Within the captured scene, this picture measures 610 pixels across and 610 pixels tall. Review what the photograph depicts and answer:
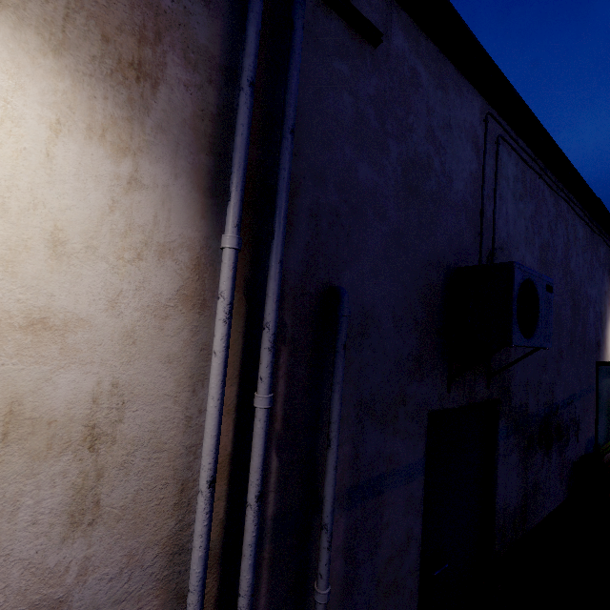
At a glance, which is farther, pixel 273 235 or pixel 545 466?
pixel 545 466

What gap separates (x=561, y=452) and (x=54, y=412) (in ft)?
17.0

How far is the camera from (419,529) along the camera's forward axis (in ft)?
6.68

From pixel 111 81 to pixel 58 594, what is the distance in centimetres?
164

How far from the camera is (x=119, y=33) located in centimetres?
104

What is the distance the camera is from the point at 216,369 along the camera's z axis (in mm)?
1101

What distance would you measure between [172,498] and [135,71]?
1532 millimetres

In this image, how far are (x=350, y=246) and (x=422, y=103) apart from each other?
127cm

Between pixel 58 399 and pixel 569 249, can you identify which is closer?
pixel 58 399

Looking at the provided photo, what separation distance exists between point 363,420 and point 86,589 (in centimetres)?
130

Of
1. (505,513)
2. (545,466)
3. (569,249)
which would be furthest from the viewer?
(569,249)

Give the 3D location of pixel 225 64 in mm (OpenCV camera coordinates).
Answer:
(-328, -991, 1256)

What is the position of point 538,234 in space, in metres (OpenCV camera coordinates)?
(2.62, -0.78, 3.41)

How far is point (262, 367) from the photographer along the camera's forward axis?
1.22m

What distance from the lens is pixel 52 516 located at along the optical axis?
0.92 metres

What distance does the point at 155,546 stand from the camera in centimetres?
109

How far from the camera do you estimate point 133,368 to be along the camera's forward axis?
1053 mm

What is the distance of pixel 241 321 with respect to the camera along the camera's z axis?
129 centimetres

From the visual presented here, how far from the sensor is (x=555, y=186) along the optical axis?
3.76 m

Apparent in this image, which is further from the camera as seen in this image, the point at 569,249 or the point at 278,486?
the point at 569,249

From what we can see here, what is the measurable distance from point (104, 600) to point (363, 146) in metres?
2.25

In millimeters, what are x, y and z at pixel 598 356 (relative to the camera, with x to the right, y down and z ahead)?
(4797, 850, 4992)

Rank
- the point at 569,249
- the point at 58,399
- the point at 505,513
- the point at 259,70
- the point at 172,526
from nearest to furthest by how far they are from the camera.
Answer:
the point at 58,399 → the point at 172,526 → the point at 259,70 → the point at 505,513 → the point at 569,249
